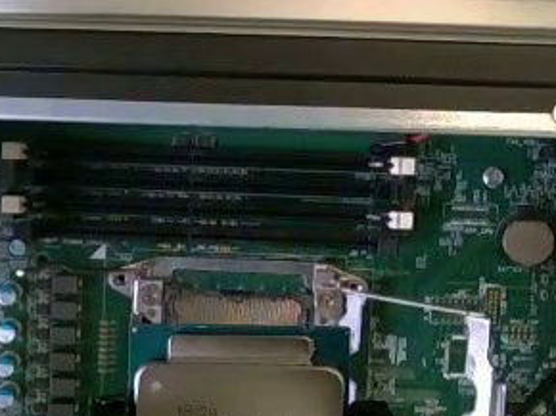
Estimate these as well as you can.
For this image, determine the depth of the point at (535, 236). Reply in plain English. From where the picture was taken, the point at (535, 236) is about 12.2 in away.
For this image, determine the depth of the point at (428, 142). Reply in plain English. From where the picture was taken, the point at (428, 142) is about 12.2 in away.
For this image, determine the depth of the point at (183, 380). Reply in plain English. From where the picture was taken, the point at (183, 380) is about 5.5 in away.
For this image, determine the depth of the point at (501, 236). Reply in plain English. From where the picture was taken, the point at (501, 236) is about 12.3 in away.
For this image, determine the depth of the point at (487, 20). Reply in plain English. From where the picture was taken, the point at (487, 20) is about 13.1 in away.
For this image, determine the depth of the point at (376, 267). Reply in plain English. From where the picture was taken, the point at (376, 267) is about 12.2 in away.
